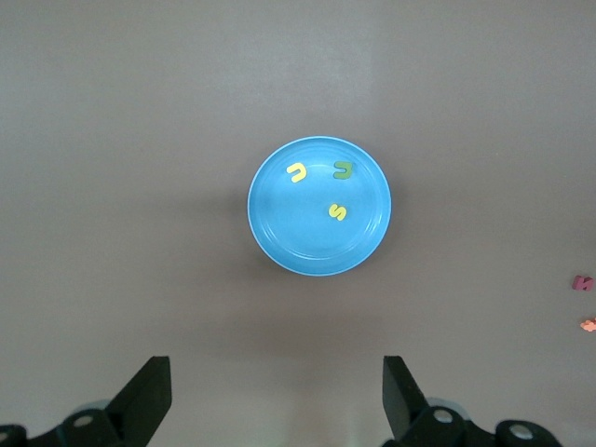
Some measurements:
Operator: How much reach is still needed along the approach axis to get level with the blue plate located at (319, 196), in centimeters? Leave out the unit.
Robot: 35.5
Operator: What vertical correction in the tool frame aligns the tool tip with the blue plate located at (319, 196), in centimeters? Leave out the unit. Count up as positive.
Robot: 7.6
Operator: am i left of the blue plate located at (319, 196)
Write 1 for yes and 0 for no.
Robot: 1
